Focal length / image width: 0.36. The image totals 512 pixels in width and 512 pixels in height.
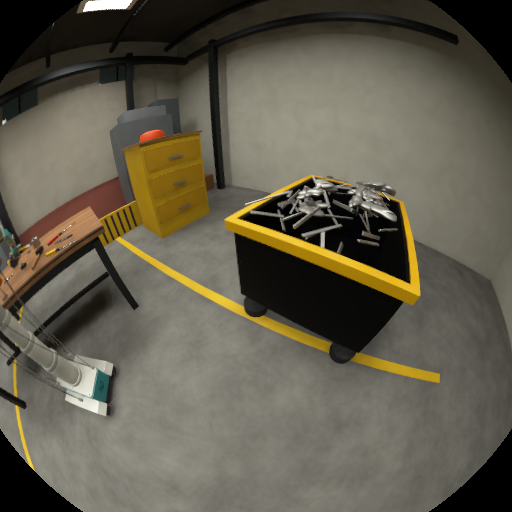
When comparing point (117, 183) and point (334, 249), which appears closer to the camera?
point (334, 249)

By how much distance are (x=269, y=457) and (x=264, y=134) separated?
167.79 inches

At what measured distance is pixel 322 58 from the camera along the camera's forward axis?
158.8 centimetres

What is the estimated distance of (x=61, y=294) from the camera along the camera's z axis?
151.8 centimetres

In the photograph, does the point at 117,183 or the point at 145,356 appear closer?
the point at 145,356

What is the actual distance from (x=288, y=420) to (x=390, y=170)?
3245 millimetres

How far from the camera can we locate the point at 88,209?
1361mm

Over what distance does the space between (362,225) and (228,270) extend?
4.870ft

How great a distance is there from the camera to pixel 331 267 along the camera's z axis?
2.423 feet

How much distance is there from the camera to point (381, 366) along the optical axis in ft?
3.316

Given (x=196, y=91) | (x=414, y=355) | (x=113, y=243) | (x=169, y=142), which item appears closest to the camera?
(x=414, y=355)

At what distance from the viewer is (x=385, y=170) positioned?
2170mm

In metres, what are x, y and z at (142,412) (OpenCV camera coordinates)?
(-0.779, 1.074, 0.782)

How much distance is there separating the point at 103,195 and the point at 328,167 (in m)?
4.795

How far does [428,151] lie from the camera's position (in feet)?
5.073

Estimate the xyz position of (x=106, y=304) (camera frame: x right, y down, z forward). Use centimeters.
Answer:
(-160.4, 52.0, 150.0)

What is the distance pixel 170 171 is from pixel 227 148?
2.110 m

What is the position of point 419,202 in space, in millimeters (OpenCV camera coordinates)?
(2560, -838, 2035)

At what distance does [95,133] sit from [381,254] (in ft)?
17.803

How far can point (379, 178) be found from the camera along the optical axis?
230.2 centimetres

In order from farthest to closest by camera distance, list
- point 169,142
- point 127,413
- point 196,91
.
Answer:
point 196,91, point 169,142, point 127,413

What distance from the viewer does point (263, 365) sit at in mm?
1145

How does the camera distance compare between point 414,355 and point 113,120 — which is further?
point 113,120
